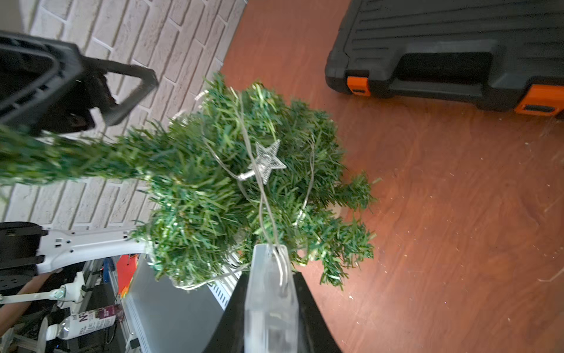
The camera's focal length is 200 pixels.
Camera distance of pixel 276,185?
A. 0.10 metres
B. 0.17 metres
B
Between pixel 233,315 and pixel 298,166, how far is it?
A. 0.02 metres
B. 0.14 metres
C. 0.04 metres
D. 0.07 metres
B
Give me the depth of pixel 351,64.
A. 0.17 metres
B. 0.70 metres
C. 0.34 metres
C
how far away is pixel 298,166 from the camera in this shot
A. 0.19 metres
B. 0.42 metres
A
